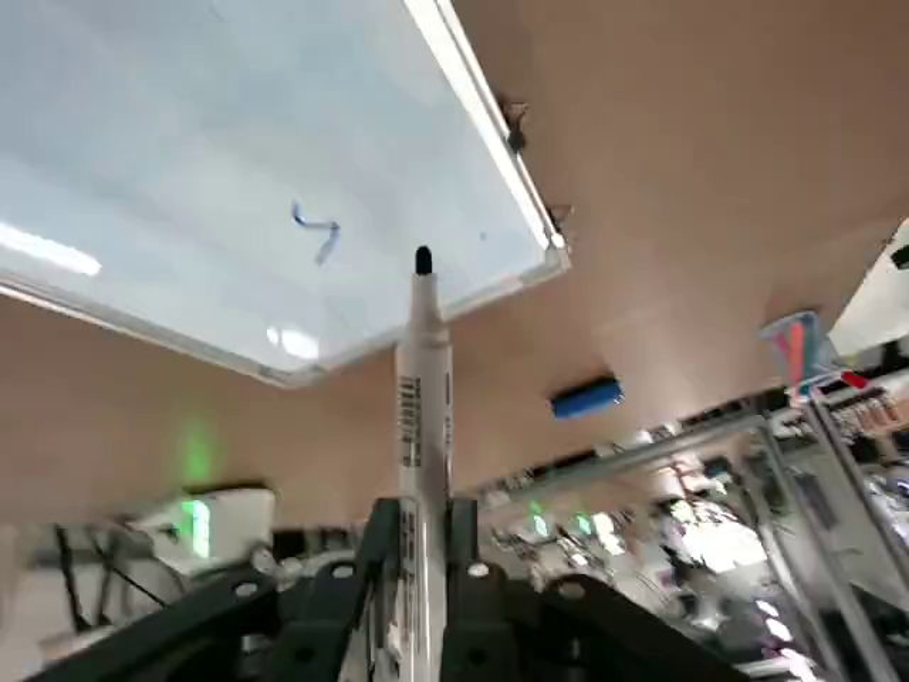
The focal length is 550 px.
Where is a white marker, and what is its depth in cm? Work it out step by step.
Location: (423, 348)
Opposite edges: (399, 463), (449, 463)
Span in pixels = 449 - 399 = 50 px
Real span ≈ 1.3 cm
Distance = focal length · real span / span in pixels = 550 · 1.3 / 50 = 14.3 cm
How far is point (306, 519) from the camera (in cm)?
120.7
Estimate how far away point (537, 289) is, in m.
0.509
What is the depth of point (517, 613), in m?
0.100
